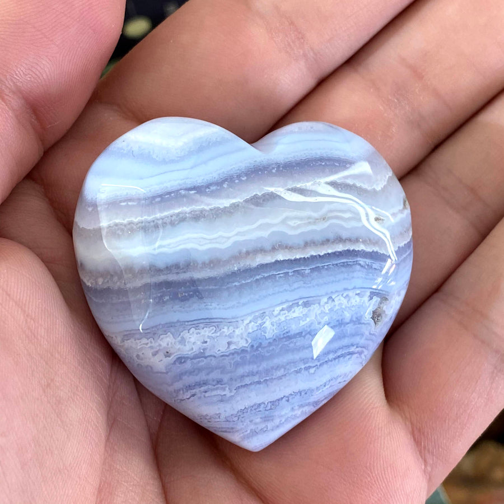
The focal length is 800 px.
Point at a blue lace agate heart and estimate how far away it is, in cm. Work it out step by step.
Location: (244, 266)
Endpoints: (76, 227), (398, 305)
Apparent size = sqrt((398 - 76)**2 + (305 - 227)**2) = 331 px
Actual size ~ 5.0 cm
Depth = focal length * actual size / apparent size = 800 * 5.0 / 331 = 12.1 cm
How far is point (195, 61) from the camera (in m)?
0.145
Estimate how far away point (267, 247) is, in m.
0.120
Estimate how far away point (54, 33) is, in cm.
12.6
